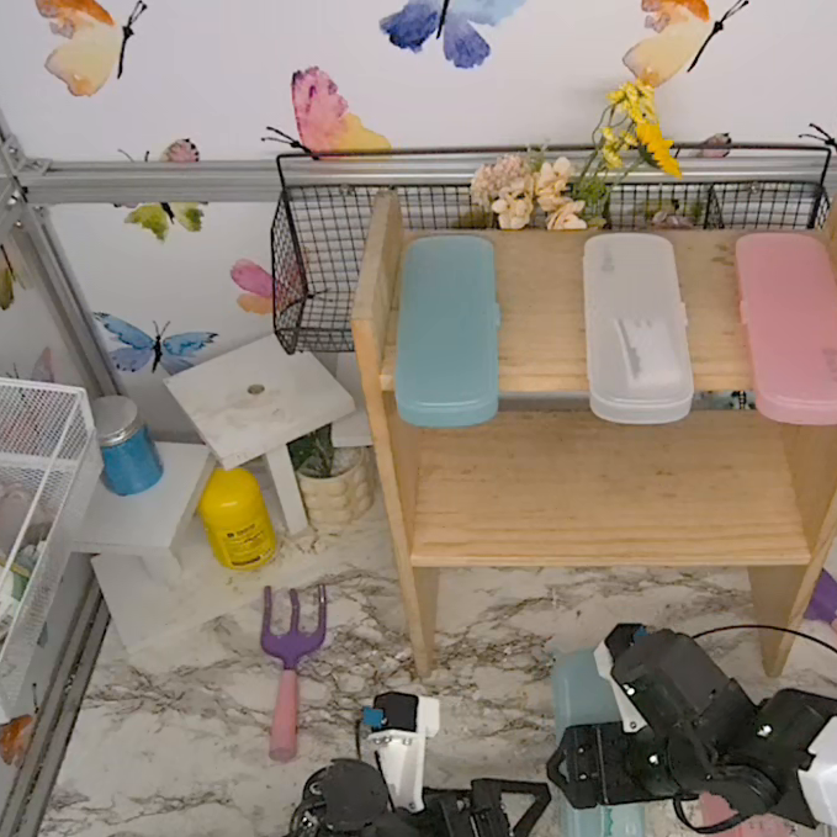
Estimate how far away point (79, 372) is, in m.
1.120
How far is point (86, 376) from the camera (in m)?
1.125
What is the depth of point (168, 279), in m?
1.061
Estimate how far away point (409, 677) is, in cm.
102.6
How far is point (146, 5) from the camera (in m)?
0.854
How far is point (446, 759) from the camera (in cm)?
95.9
